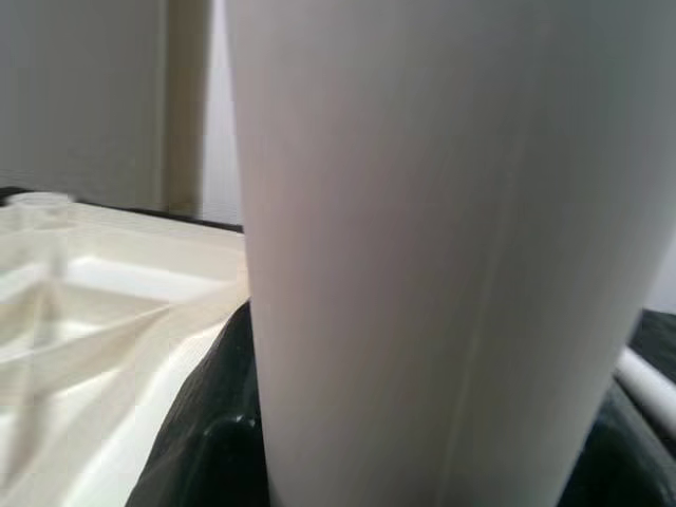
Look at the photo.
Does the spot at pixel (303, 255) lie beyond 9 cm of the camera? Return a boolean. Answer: false
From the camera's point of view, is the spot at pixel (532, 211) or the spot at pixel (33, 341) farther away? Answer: the spot at pixel (33, 341)
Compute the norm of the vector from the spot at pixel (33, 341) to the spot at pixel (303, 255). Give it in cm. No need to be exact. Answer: 25 cm
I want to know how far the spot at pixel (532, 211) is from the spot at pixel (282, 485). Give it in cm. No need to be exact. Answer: 5 cm
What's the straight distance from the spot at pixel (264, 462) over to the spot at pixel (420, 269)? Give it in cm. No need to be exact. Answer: 4 cm
